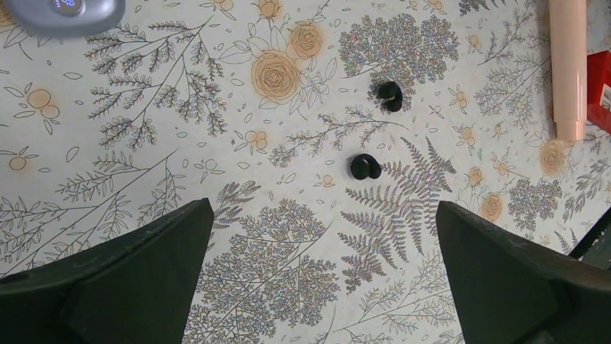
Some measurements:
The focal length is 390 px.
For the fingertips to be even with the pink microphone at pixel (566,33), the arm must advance 0.283m.
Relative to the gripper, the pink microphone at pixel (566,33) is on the right.
